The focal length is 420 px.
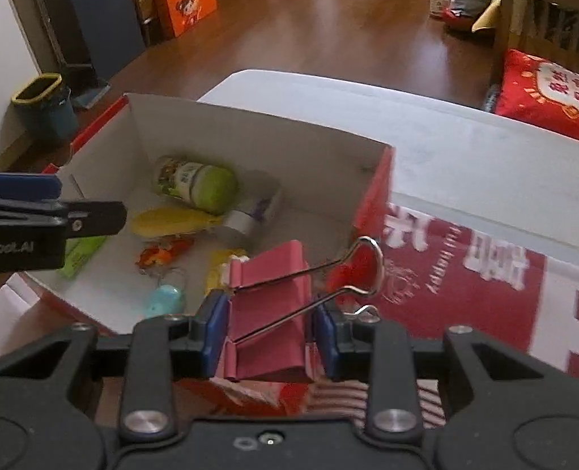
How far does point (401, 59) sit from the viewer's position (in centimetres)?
199.2

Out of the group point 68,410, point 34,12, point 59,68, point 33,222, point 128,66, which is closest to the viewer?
point 68,410

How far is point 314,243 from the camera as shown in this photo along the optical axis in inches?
15.32

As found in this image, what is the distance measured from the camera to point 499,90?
103.1 centimetres

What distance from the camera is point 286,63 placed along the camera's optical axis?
2.040 meters

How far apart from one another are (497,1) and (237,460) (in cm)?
212.6

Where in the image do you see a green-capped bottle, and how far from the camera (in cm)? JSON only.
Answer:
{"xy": [196, 180], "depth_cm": 39.8}

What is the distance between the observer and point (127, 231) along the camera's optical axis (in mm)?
419

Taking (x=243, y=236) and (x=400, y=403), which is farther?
(x=243, y=236)

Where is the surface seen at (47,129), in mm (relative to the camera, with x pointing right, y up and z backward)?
(-1121, 471, -1687)

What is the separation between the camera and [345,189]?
0.367 metres

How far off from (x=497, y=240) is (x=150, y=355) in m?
0.375

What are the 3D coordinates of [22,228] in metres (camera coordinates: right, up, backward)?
(-0.090, 0.001, -0.123)

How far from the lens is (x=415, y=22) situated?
7.437 ft

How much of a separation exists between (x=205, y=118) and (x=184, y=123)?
0.096ft

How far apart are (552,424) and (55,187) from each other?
10.82 inches

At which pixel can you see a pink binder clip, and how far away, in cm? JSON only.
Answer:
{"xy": [272, 307], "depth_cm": 13.5}

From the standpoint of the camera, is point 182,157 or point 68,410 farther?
point 182,157

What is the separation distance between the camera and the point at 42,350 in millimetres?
78
